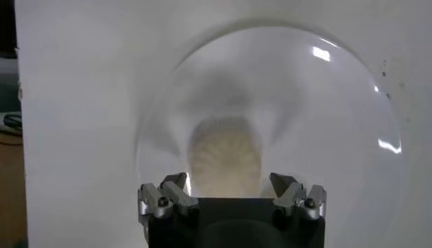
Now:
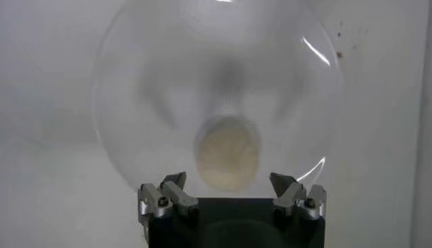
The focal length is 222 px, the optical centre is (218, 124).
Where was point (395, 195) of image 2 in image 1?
out of view
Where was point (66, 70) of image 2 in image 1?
[106, 152]
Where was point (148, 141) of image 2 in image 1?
hidden
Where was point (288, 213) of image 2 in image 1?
on the gripper
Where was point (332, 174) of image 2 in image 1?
[396, 230]
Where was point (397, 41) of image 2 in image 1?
out of view
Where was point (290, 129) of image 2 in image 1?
[345, 187]
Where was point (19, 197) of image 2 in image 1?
out of view
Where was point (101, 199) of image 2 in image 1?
out of view
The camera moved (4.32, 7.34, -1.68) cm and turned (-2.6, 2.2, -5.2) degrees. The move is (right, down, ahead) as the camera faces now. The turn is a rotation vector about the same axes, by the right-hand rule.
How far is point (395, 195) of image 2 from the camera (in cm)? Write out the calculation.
In image 1: out of view, so can't triangulate
Depth: about 34.1 cm
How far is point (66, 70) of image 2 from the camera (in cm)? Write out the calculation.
In image 1: (106, 152)
Lens distortion: small
Without the rotation = (106, 152) rotated by (2.6, -2.2, 5.2) degrees = (94, 131)
Shift in y = 131 - 70 = 61 px
Pixels from centre = 131 - 124 = 7 px
Depth = (focal length * move down - pixels from centre * move ahead) / shift = (222 * 7.34 - 7 * (-1.68)) / 61 = (1629.48 - (-11.76)) / 61 = 1641.24 / 61 = 26.9 cm
